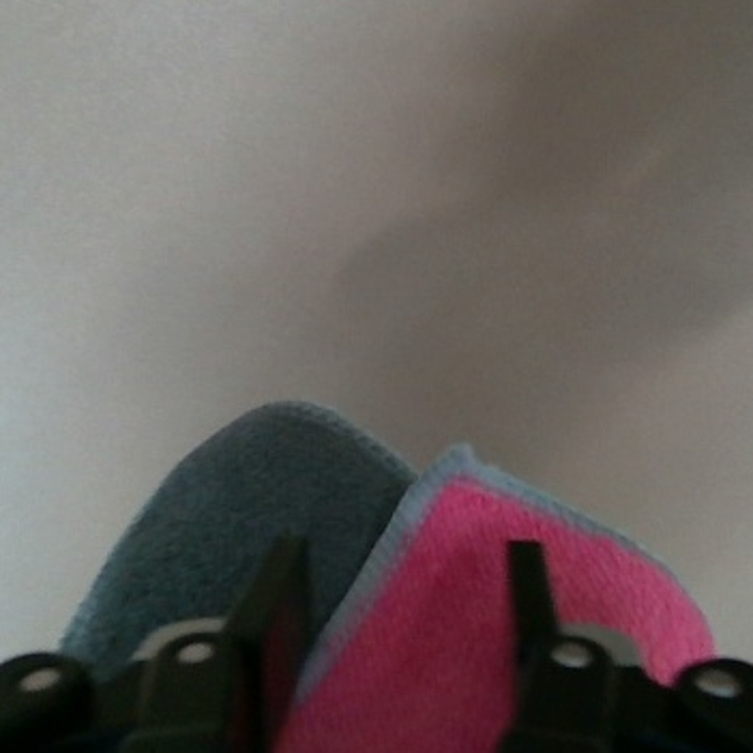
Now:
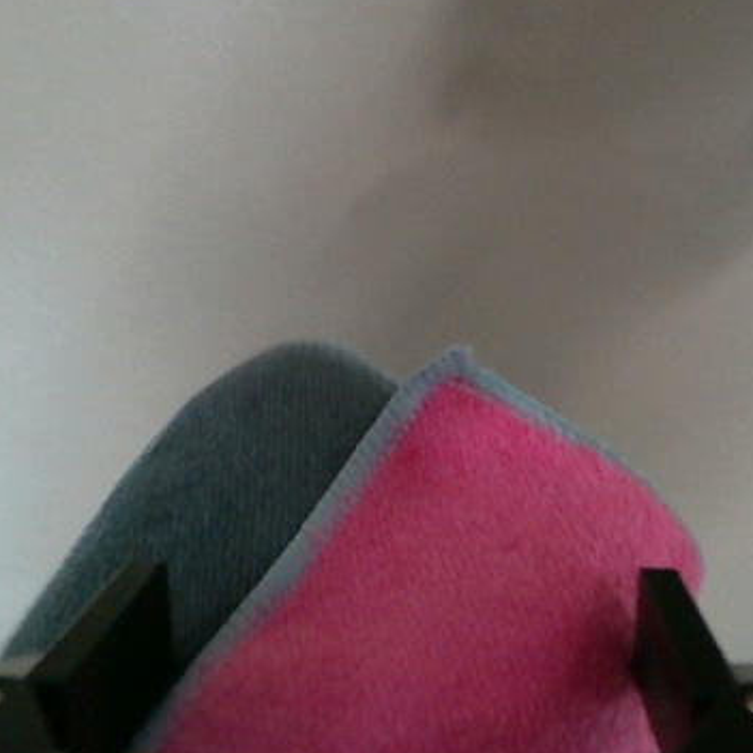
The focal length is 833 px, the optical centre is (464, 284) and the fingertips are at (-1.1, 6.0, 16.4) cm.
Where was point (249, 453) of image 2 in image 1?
[229, 523]
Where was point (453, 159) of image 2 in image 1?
[458, 209]
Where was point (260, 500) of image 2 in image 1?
[238, 574]
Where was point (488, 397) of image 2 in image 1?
[495, 494]
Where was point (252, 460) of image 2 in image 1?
[231, 530]
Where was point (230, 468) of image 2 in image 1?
[209, 539]
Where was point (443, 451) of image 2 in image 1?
[454, 552]
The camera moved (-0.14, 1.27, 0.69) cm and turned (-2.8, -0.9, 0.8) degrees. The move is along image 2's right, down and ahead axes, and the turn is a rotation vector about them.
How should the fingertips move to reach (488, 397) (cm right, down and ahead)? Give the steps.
Match in image 1: (495, 494)
Lens distortion: small
With the camera's turn undone = (495, 494) rotated by (2.8, 0.9, -0.8) degrees = (510, 451)
Parallax in y = 451 − 397 = 54 px
Pixels from centre = 451 − 284 = 167 px
Depth = (focal length × move down − pixels from centre × move ahead) / parallax = (833 × 1.27 − 167 × 0.69) / 54 = (1057.91 − 115.23) / 54 = 942.68 / 54 = 17.5 cm
Right of the camera = (x − centre x) × depth / focal length = (488 − 464) × 17.5 / 833 = 0.5 cm
Down from the camera = (y − centre y) × depth / focal length = (397 − 284) × 17.5 / 833 = 2.4 cm
Offset = (right, down, depth) − fingertips = (0.5, 2.4, 17.5) − (-1.1, 6.0, 16.4) = (1.6, -3.6, 1.1) cm
Would closing now pinch that exact spot? no
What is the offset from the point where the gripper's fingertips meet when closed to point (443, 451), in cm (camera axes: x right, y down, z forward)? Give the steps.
Match in image 1: (454, 552)
Lens distortion: small
With the camera's turn undone = (454, 552) rotated by (2.8, 0.9, -0.8) degrees = (471, 508)
Parallax in y = 508 − 451 = 57 px
Pixels from centre = 508 − 284 = 224 px
Depth = (focal length × move down − pixels from centre × move ahead) / parallax = (833 × 1.27 − 224 × 0.69) / 57 = (1057.91 − 154.56) / 57 = 903.35 / 57 = 15.8 cm
Right of the camera = (x − centre x) × depth / focal length = (443 − 464) × 15.8 / 833 = -0.4 cm
Down from the camera = (y − centre y) × depth / focal length = (451 − 284) × 15.8 / 833 = 3.2 cm
Offset = (right, down, depth) − fingertips = (-0.4, 3.2, 15.8) − (-1.1, 6.0, 16.4) = (0.7, -2.8, -0.6) cm
Would closing now pinch that exact spot? no
